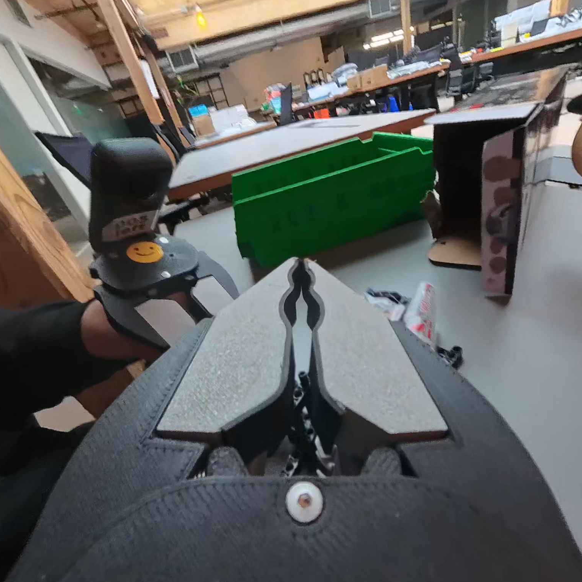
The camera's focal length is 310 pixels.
Of the point at column 55, row 234 and the point at column 79, row 307, the one farther from the camera is the point at column 55, row 234.
In this image, the depth of the point at column 266, row 437 is roughly 7.2 centimetres.
Measured from the camera, the point at column 141, row 504 is 5.0 centimetres away.
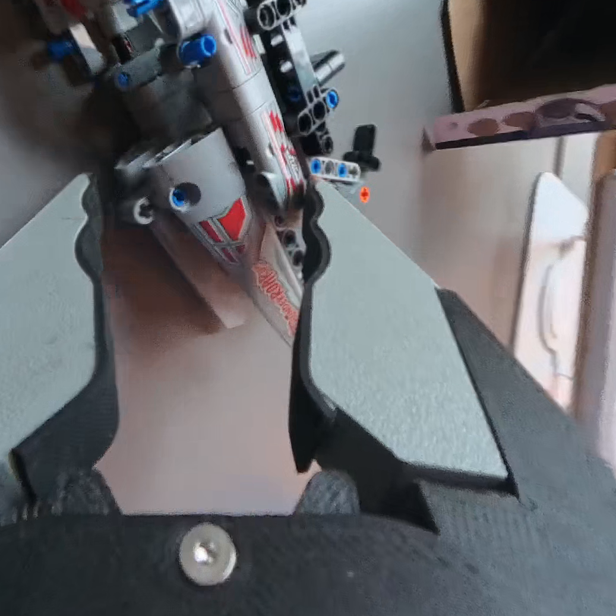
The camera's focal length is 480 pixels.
Of the point at column 585, row 139 and the point at column 293, row 148, the one farther from the camera is the point at column 585, row 139.
In this image, the depth of the point at column 528, row 136 is roughly 28.9 centimetres.
Measured from the camera, the point at column 474, row 154 is 36.7 centimetres away.
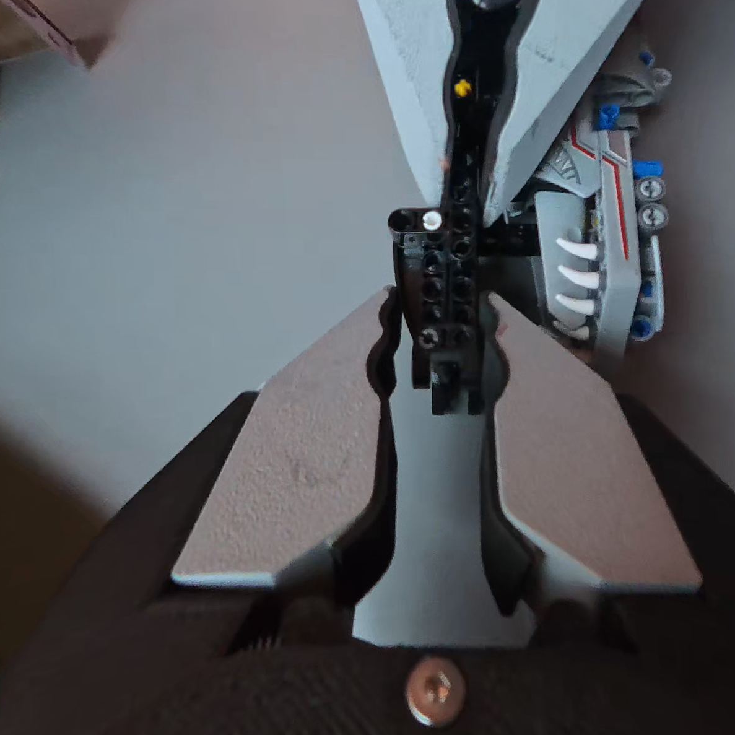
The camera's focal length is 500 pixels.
Of the point at column 10, row 248 and the point at column 108, row 515, the one farther from the camera is the point at column 10, row 248.
In this image, the depth of the point at column 381, row 627 is roughly 16.1 centimetres.
Measured from the camera, the point at column 561, row 600 is 6.5 centimetres away.
